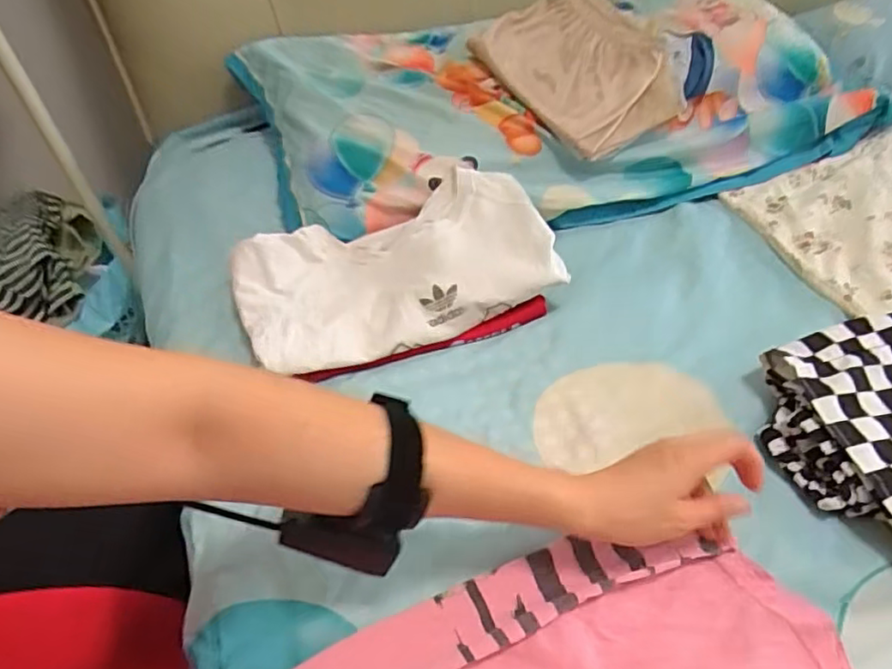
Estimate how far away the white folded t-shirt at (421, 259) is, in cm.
60.7
